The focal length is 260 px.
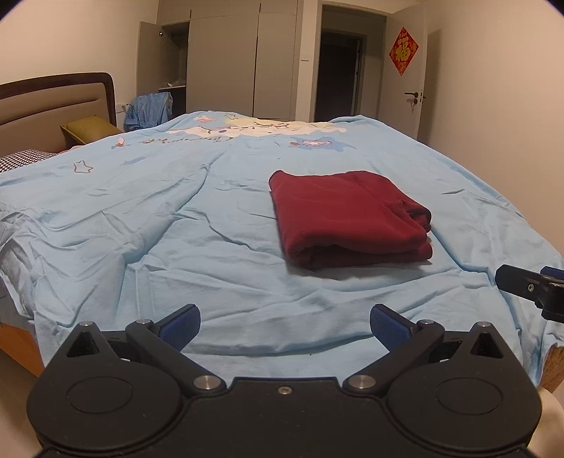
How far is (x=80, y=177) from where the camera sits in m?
0.53

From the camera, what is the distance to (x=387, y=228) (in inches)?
12.15

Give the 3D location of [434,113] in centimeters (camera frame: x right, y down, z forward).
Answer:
(154.6, -136.1, 221.6)

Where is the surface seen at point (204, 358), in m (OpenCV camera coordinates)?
(-0.071, 0.098, 0.203)

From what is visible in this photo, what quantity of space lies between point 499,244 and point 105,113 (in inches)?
99.04

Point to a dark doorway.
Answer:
(338, 73)

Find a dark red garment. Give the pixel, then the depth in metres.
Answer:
[347, 218], 0.324 metres

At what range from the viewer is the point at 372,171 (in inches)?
27.59

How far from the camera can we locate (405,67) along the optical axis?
2.02 metres

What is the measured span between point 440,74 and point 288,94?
5.629 feet

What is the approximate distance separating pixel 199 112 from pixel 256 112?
129.1 centimetres

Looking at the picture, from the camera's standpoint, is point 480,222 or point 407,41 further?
point 407,41

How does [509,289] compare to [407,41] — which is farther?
[407,41]

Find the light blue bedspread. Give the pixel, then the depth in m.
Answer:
(140, 229), 0.307 m

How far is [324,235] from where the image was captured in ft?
0.97

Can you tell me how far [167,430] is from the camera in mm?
41

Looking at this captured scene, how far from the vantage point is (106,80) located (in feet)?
5.01

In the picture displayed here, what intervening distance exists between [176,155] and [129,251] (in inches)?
23.09

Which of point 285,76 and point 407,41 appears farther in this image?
point 285,76

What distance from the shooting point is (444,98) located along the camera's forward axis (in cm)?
199.4
